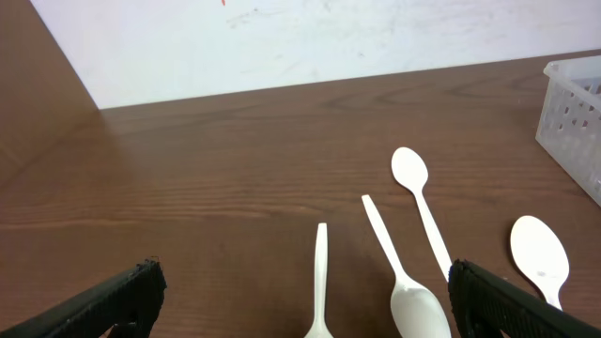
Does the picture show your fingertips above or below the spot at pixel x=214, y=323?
above
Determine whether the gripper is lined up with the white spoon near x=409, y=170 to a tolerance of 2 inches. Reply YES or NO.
NO
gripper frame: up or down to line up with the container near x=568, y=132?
down
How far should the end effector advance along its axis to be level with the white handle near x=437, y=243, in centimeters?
14.7 centimeters
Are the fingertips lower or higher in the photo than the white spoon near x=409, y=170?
lower
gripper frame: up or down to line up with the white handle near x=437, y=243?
down
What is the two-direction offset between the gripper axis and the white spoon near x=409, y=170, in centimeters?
12.3 centimeters to the right, 8.2 centimeters down
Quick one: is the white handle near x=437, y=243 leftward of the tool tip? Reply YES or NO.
NO
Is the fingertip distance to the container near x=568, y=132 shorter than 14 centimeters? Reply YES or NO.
NO
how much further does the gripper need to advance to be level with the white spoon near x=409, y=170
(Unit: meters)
0.242 meters
